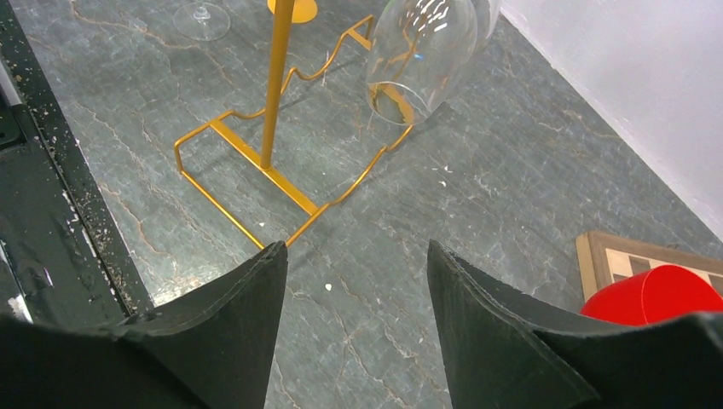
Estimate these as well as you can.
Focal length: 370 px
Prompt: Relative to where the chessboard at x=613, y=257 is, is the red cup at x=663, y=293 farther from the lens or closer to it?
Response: closer

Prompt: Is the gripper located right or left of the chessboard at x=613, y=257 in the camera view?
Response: left

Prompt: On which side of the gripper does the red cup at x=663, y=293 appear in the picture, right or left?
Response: right

